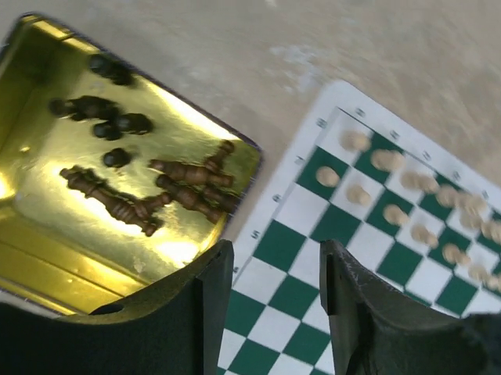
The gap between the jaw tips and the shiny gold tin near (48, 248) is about 8.9 in.
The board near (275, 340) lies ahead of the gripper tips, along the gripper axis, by 1.0 in.
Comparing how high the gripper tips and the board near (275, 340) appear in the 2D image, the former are higher.
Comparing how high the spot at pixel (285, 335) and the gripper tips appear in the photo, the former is lower.
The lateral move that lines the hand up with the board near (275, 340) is 0.5 in to the left.
